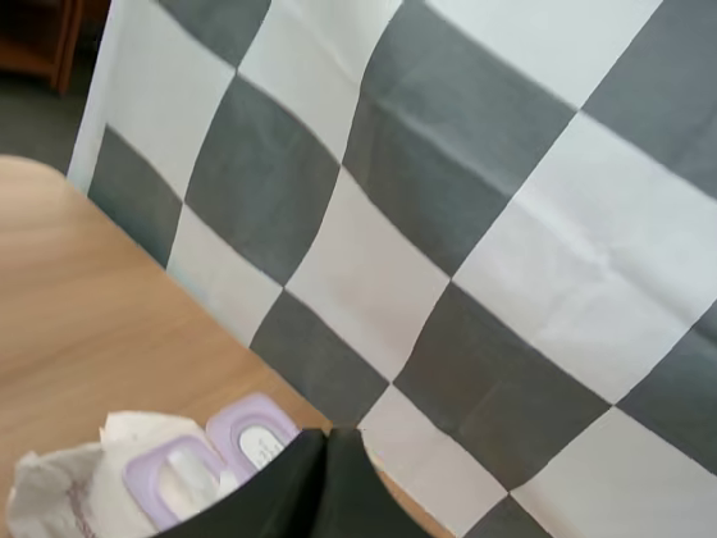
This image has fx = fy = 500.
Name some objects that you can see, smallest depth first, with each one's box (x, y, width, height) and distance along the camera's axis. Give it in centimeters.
purple plastic case: [123, 436, 104, 94], 27.8 cm
purple plastic case: [206, 393, 94, 91], 33.9 cm

